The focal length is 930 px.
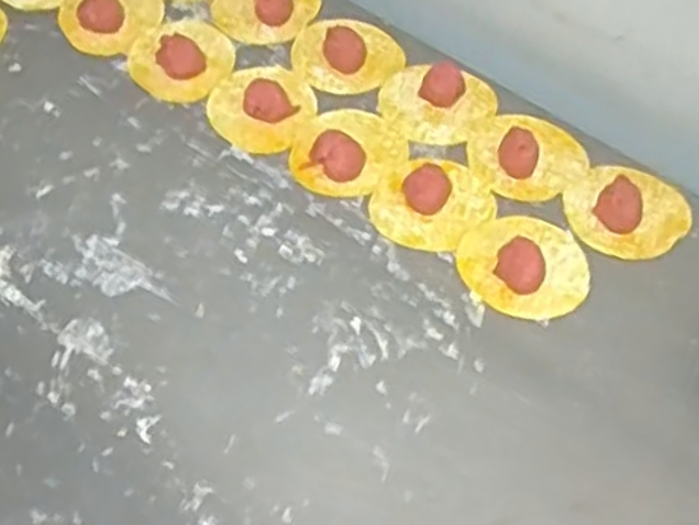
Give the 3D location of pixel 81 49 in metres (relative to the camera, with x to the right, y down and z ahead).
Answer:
(-0.209, -0.166, 0.725)

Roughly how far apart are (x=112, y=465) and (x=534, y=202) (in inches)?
13.44

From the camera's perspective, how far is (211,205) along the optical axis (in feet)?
2.136

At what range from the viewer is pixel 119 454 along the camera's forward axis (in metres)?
0.542

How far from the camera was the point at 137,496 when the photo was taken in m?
0.529

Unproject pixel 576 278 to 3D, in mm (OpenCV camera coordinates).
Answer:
(155, 11, 629)

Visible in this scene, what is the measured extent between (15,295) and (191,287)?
0.368 ft

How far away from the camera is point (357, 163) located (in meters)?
0.673

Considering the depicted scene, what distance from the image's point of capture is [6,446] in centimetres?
54.1

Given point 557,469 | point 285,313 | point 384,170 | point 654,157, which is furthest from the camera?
point 654,157

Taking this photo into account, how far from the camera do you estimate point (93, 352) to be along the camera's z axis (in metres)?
0.580

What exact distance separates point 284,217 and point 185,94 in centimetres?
13.7

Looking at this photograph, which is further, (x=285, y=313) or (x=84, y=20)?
(x=84, y=20)

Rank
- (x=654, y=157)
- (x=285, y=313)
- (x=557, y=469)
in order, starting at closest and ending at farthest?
(x=557, y=469) → (x=285, y=313) → (x=654, y=157)

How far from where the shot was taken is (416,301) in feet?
2.012

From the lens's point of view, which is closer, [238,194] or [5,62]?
[238,194]

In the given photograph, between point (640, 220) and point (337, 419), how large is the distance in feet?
0.866

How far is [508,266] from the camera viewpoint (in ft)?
2.033

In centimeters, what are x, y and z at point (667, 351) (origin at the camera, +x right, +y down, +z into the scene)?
(20.7, 5.8, 60.1)

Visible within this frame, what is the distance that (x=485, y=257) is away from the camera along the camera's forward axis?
2.083 ft

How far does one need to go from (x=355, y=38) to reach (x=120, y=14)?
19.1 centimetres

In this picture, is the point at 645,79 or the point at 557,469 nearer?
the point at 557,469

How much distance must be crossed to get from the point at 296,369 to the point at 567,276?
196 mm
